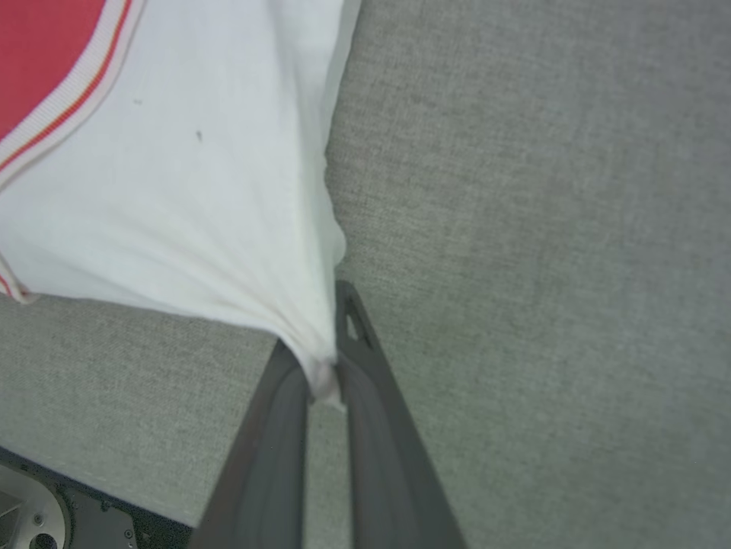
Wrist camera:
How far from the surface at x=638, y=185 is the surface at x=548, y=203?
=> 3.0 cm
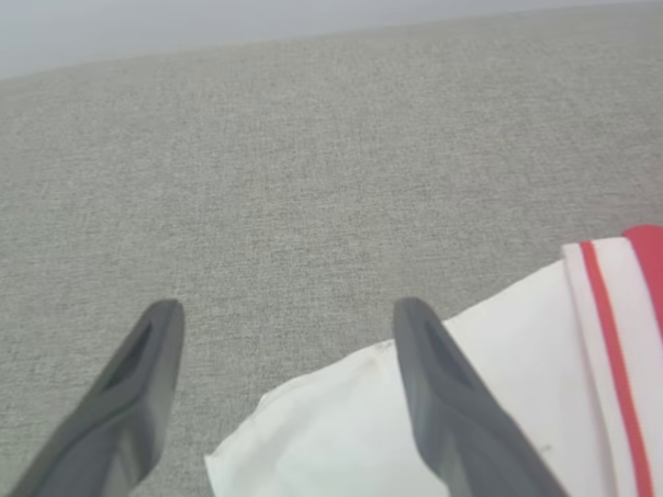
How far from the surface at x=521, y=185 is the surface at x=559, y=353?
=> 10.6 cm
